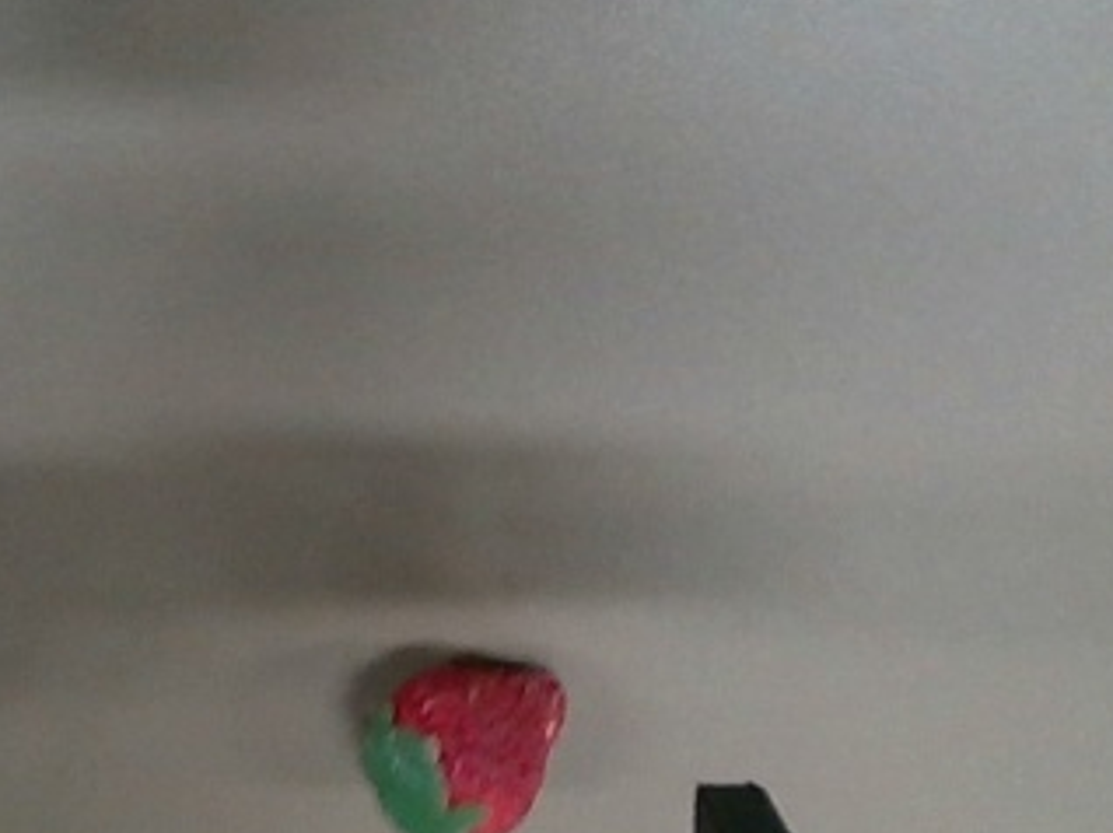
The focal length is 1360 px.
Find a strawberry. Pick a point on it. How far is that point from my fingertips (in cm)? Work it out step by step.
Where the fingertips would meet: pixel (297, 810), depth ≈ 16.4 cm
Strawberry: pixel (460, 747), depth ≈ 23.6 cm
Forward = object depth − fingertip depth = 23.6 − 16.4 = 7.2 cm
Right of the fingertips ≈ 2.4 cm
Down from the fingertips ≈ 1.5 cm
Distance = √(forward² + right² + down²) = √(7.2² + 2.4² + 1.5²) = 7.7 cm
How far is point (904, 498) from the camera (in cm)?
23.9
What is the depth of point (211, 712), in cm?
25.3
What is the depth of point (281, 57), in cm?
21.4
